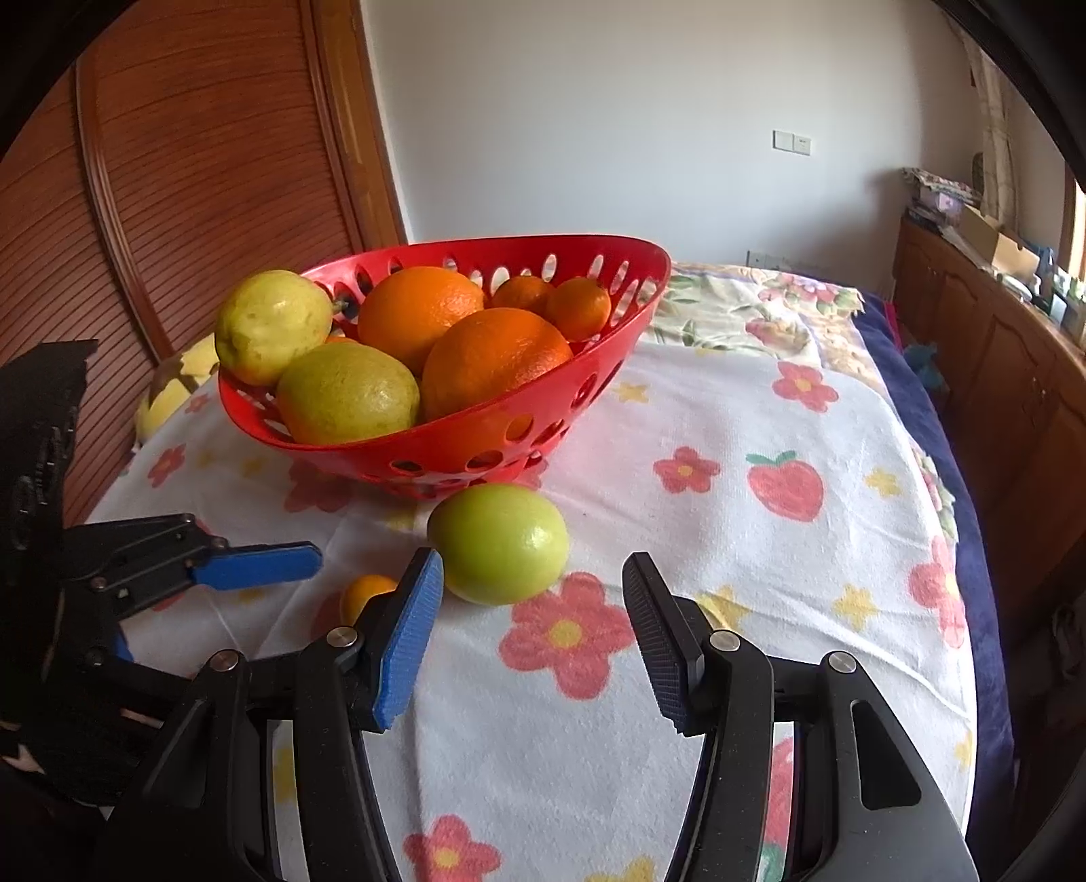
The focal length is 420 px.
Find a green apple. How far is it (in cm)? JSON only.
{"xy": [499, 543], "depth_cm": 14.8}
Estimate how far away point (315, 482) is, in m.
0.24
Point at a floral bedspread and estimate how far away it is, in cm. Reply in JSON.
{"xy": [768, 306], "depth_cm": 89.0}
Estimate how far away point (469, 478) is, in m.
0.17
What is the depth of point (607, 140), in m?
1.45
